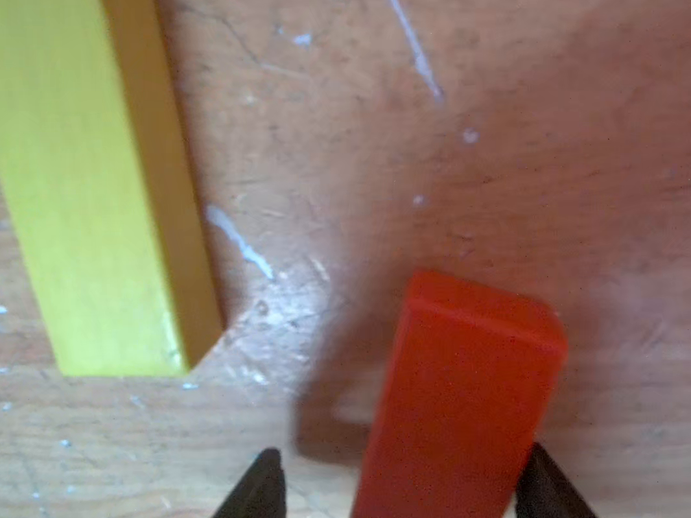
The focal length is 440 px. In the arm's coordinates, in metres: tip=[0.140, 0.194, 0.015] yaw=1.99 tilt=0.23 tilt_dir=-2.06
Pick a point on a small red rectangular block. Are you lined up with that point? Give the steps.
Small red rectangular block: pixel (458, 421)
Going straight down, the gripper lands at: (404, 473)
Error right in the image ≈ 0.011 m
Error up in the image ≈ 0.020 m
Image right, in the arm's axes = (cos(yaw), sin(yaw)) = (cos(1.99), sin(1.99)) = (-0.407, 0.913)
Image up, in the arm's axes = (-sin(yaw), cos(yaw)) = (-0.913, -0.407)
Move = error right * image right + error up * image up = 0.011 * (-0.407, 0.913) + 0.020 * (-0.913, -0.407) = (-0.023, 0.002) m
Goal = tip + move = (0.140, 0.194) + (-0.023, 0.002) = (0.117, 0.196) m
Length of the move = sqrt((-0.023)^2 + 0.002^2) = 0.023 m
Lined up (within 0.02 m)? 0.023 >= 0.02, so no
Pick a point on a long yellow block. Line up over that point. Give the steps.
Long yellow block: pixel (59, 112)
Going straight down, the gripper lands at: (404, 473)
Error right in the image ≈ -0.060 m
Error up in the image ≈ 0.071 m
Image right, in the arm's axes = (cos(yaw), sin(yaw)) = (cos(1.99), sin(1.99)) = (-0.407, 0.913)
Image up, in the arm's axes = (-sin(yaw), cos(yaw)) = (-0.913, -0.407)
Move = error right * image right + error up * image up = -0.060 * (-0.407, 0.913) + 0.071 * (-0.913, -0.407) = (-0.040, -0.084) m
Goal = tip + move = (0.140, 0.194) + (-0.040, -0.084) = (0.100, 0.110) m
Length of the move = sqrt((-0.040)^2 + (-0.084)^2) = 0.093 m
Lined up to begin with (within 0.02 m)? 0.093 >= 0.02, so no
